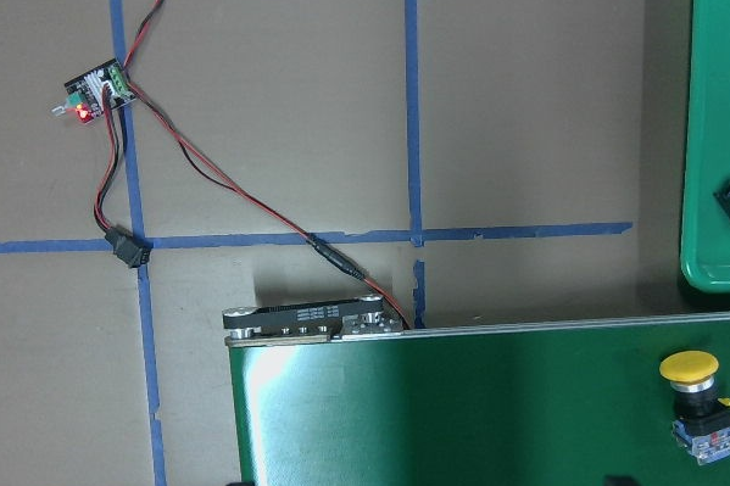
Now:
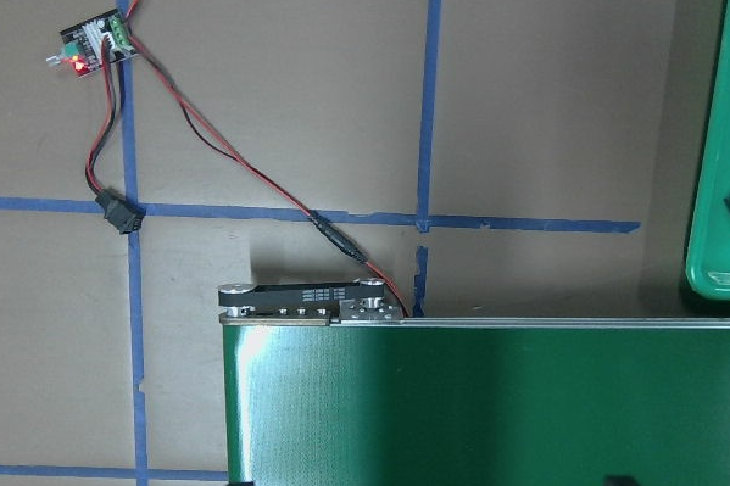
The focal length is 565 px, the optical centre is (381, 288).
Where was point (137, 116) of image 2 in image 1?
[139, 156]
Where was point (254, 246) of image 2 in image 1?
[256, 271]
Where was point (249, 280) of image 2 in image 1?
[253, 304]
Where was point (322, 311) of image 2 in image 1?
[323, 328]
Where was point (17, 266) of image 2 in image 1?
[34, 306]
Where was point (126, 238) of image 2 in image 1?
[135, 271]
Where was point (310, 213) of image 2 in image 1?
[307, 236]
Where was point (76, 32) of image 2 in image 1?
[78, 83]
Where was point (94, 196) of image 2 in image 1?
[103, 234]
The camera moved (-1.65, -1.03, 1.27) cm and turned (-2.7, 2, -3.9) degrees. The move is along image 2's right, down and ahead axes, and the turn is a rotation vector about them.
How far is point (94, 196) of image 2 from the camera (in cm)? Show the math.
Match in image 1: (103, 234)
Lens distortion: small
Corrected for the turn = (103, 234) rotated by (2.7, -2, 3.9) degrees = (82, 186)
Parallax in x = 82 - 94 = -12 px
Pixels from centre = 82 - 381 = -299 px
Depth = (focal length * move right - pixels from centre * move ahead) / parallax = (565 * (-1.65) - (-299) * 1.27) / (-12) = (-932.25 - (-379.73)) / (-12) = -552.52 / (-12) = 46.0 cm
